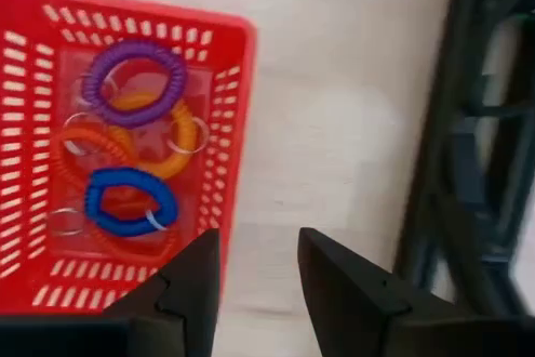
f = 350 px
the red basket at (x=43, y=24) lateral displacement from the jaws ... 9.8 centimeters to the left.
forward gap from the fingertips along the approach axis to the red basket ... 8.7 centimeters.
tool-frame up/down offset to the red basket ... 6.8 centimeters up.
